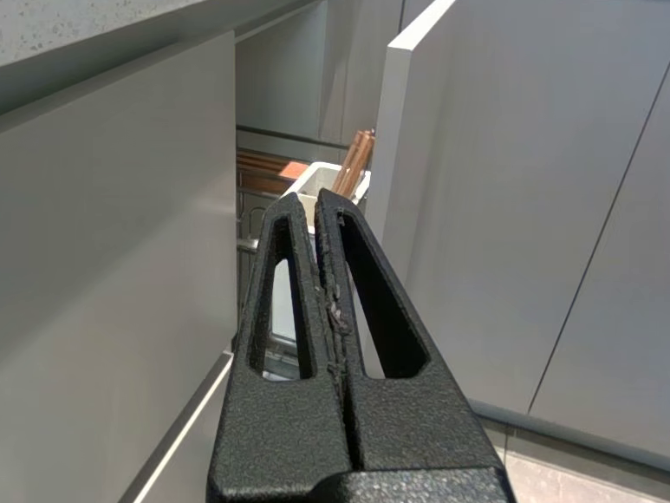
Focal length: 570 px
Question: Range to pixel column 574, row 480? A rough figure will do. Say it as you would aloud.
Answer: ninety-six centimetres

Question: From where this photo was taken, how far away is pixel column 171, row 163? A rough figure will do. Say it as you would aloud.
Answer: thirty-nine centimetres

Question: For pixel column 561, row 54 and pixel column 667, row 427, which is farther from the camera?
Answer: pixel column 667, row 427

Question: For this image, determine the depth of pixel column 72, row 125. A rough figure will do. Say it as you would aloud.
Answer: twenty-eight centimetres

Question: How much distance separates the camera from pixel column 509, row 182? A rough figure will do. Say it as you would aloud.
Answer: eighty centimetres

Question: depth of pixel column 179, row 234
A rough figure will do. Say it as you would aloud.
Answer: forty-two centimetres

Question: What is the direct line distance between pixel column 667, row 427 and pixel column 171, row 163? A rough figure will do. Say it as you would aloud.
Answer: eighty-nine centimetres

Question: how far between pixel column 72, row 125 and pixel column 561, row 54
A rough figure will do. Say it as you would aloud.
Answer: sixty-one centimetres

